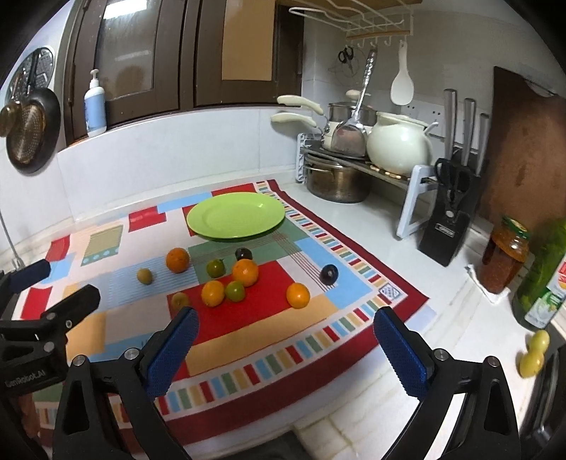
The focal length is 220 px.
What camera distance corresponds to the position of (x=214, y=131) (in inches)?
19.65

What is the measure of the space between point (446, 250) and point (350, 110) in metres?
0.407

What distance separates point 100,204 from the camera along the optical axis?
1.364 ft

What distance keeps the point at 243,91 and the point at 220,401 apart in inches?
27.84

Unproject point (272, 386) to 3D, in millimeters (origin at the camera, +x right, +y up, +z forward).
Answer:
(-15, -146, 188)

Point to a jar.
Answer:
(506, 258)

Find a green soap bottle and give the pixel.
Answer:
(541,279)

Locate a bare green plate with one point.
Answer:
(235, 216)

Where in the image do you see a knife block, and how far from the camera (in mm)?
[449, 219], 325 mm

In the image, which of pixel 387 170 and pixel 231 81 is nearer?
pixel 387 170

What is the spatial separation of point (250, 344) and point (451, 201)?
39.3 cm

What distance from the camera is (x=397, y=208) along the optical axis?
57.6 centimetres

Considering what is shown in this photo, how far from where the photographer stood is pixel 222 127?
19.80 inches

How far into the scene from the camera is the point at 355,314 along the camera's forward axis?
0.893ft

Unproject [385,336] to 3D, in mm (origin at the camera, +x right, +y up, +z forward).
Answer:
(48, -46, 92)

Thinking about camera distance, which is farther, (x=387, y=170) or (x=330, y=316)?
(x=387, y=170)

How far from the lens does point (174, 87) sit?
0.420 meters

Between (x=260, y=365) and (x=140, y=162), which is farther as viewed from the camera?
(x=140, y=162)

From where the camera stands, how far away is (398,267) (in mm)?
356

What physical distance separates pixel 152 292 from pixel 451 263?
1.866 ft

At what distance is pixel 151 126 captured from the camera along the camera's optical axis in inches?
15.87

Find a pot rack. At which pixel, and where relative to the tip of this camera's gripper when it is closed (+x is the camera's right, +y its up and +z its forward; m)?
(353, 159), offset (0.164, 0.243, 0.360)

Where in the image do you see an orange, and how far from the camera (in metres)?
[298, 295], 0.269 metres
